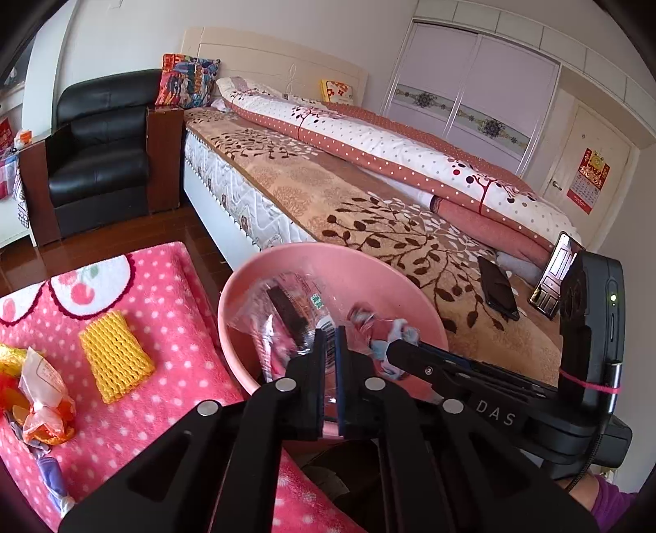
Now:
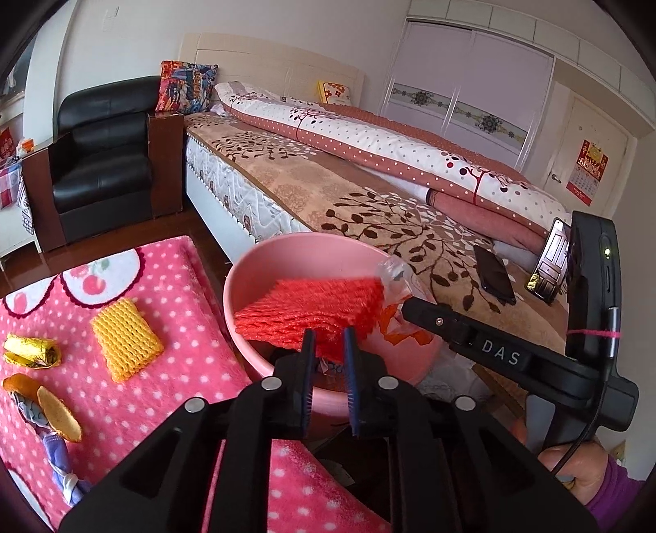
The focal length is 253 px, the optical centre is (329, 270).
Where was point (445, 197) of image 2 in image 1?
[449, 204]
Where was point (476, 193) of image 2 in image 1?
[482, 202]
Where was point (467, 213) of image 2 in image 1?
[472, 223]
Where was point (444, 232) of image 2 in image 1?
[448, 242]
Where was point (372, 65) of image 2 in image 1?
[376, 65]
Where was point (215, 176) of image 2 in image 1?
[213, 174]
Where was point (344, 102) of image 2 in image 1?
[347, 101]
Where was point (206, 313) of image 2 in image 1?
[199, 331]
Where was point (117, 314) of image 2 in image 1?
[105, 329]
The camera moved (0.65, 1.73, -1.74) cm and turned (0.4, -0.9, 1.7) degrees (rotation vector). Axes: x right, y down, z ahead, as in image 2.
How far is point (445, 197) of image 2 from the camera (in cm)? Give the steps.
Match in image 1: (449, 204)
Lens distortion: too large to triangulate
Depth by eye ≈ 51.7 cm
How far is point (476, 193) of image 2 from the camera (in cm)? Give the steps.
Match in image 1: (482, 202)
Lens distortion: too large to triangulate
Depth by eye ≈ 44.5 cm
